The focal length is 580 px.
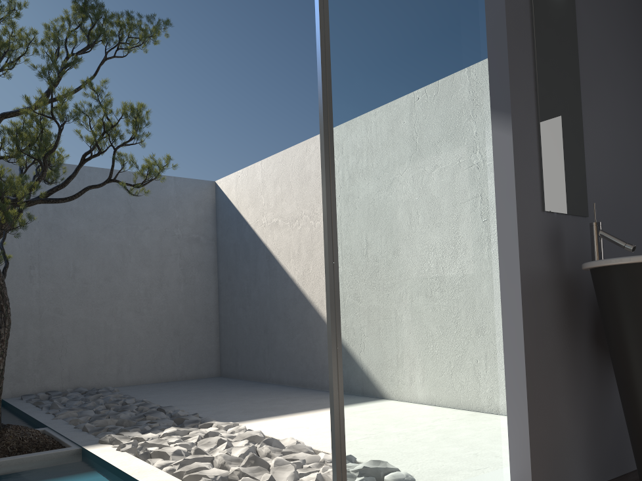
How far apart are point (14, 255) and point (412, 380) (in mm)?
5970

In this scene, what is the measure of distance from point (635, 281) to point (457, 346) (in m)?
0.68

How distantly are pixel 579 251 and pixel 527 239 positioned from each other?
0.40 m

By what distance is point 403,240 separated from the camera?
2.14m

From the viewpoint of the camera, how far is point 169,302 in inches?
302

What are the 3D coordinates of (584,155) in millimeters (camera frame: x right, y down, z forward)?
(1224, -394, 2740)

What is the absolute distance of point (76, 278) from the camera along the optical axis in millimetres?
7006

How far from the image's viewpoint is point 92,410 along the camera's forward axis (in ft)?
16.8

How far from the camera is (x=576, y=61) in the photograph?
9.14 ft

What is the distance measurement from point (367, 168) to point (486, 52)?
0.93 meters

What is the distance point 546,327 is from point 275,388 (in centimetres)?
447

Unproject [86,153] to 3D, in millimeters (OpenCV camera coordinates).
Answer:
(-1454, -534, 3639)

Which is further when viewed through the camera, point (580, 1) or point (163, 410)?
point (163, 410)

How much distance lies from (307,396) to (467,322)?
3660mm

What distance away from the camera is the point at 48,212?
6.93m

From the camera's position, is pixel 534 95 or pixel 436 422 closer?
pixel 436 422

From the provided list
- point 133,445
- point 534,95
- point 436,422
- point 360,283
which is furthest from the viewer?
point 133,445

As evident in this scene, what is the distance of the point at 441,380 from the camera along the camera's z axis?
2174 millimetres

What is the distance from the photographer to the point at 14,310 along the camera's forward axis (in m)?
6.56

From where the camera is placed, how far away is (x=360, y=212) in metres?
2.03

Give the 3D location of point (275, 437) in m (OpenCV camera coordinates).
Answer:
(-0.31, 1.32, 3.80)

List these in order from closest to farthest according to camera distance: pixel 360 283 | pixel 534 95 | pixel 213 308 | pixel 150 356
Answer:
pixel 360 283 → pixel 534 95 → pixel 150 356 → pixel 213 308

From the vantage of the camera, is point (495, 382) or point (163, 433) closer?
point (495, 382)
